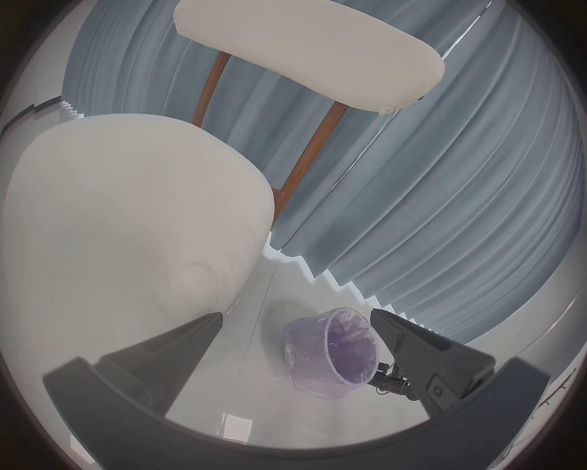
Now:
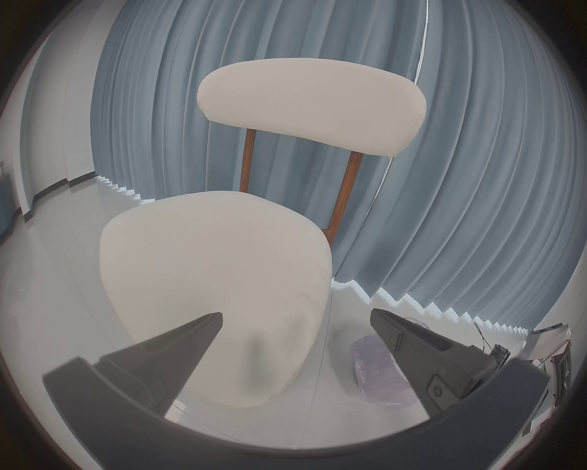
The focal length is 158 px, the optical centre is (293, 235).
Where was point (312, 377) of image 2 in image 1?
[240, 352]
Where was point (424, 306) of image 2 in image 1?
[365, 296]
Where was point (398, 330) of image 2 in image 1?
on the gripper
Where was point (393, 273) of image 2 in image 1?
[343, 258]
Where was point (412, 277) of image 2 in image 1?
[360, 266]
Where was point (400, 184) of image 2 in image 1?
[375, 169]
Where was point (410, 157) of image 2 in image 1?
[394, 145]
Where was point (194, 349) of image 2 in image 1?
on the gripper
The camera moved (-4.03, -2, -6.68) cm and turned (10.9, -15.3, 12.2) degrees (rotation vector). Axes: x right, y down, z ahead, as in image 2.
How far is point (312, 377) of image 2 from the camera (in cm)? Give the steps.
In image 1: (240, 352)
Lens distortion: too large to triangulate
Estimated depth ≈ 41.7 cm
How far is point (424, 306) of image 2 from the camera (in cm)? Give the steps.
In image 1: (365, 296)
Lens distortion: too large to triangulate
Estimated depth ≈ 70.0 cm
